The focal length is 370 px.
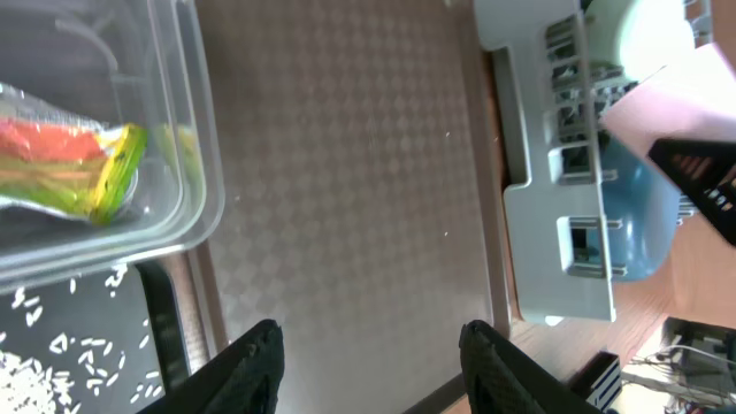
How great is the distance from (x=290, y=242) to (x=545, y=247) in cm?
28.1

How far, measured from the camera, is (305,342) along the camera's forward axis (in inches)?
10.78

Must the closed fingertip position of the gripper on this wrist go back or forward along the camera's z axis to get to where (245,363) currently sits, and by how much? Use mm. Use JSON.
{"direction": "back", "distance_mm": 26}

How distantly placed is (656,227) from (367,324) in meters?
0.365

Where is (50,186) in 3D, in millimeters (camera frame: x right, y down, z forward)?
(-153, -10, 177)

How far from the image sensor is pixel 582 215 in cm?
36.5

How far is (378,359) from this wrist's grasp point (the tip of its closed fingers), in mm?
239

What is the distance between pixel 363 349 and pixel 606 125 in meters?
0.260

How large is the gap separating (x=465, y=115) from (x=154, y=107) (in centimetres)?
28.4

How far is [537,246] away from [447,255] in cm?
11.5

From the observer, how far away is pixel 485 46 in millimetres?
401

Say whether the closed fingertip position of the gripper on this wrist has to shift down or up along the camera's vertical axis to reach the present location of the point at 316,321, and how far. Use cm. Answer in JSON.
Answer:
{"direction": "down", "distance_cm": 5.1}

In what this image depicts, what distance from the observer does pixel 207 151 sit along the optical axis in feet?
0.455

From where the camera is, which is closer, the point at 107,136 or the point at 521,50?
the point at 107,136

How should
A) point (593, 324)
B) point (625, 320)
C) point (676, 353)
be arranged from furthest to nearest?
point (676, 353)
point (625, 320)
point (593, 324)

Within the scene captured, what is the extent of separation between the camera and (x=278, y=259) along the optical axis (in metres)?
0.263

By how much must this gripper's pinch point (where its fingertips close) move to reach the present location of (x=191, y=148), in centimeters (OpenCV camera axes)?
(-6.7, -5.6, 4.6)

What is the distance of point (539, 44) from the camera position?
359 millimetres

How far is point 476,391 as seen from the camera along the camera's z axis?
0.087 m

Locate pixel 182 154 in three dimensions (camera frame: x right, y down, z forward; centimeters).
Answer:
(-7.6, -2.2, 15.0)

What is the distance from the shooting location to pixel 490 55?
40.2 cm

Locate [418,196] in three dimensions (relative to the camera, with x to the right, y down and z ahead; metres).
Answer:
(0.043, -0.011, 0.344)

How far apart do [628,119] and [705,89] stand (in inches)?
1.76

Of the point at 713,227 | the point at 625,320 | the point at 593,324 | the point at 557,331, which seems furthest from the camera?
the point at 625,320

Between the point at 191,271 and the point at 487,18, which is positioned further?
the point at 487,18

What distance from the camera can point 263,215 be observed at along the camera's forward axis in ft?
0.843

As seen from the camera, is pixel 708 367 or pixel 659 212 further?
pixel 708 367
